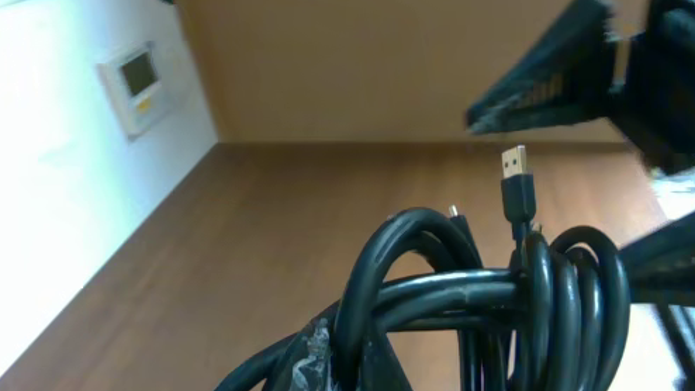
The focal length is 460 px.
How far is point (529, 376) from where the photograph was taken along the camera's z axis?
111 mm

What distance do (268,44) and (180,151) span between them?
0.860 ft

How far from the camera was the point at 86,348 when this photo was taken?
0.568 m

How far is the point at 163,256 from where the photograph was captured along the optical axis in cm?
69.7

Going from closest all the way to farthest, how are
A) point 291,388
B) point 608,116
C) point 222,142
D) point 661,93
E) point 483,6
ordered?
point 291,388 < point 661,93 < point 608,116 < point 483,6 < point 222,142

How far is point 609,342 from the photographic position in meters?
0.110

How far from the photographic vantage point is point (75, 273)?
2.124 feet

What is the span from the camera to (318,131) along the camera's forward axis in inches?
36.49

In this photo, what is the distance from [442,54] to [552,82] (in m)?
0.594

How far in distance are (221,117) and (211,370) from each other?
596 millimetres

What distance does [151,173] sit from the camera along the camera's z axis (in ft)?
2.611

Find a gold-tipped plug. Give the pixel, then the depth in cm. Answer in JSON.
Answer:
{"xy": [518, 182], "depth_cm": 18.2}

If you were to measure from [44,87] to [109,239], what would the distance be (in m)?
0.239

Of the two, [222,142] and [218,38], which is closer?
[218,38]

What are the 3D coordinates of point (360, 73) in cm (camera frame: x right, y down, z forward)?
(2.5, -22.4, 83.5)

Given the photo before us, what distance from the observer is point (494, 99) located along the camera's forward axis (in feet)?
0.708

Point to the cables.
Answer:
(494, 300)

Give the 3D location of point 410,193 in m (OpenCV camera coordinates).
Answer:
(0.103, -0.004, 0.748)

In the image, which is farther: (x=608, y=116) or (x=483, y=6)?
(x=483, y=6)
